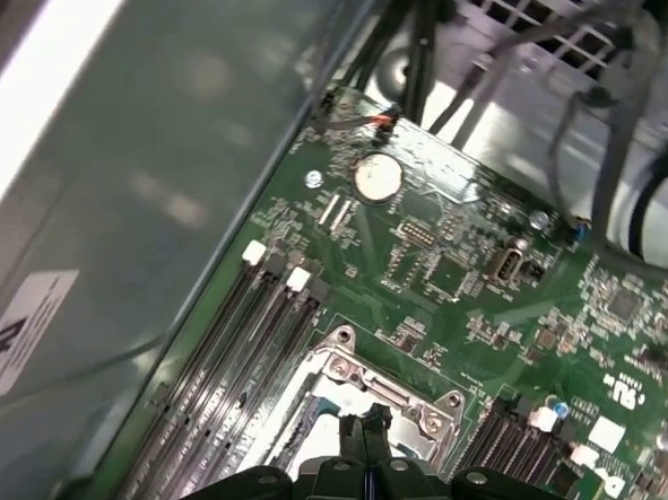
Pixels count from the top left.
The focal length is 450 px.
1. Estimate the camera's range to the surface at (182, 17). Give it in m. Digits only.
0.078
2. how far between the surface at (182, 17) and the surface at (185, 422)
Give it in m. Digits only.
0.166
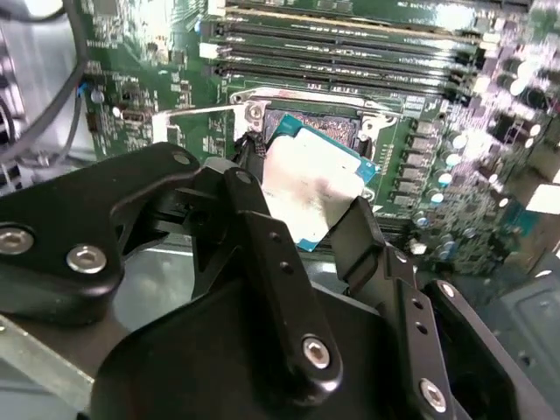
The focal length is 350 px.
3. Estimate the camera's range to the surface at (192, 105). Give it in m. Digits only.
0.217
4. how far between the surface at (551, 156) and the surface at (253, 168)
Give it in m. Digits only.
0.190
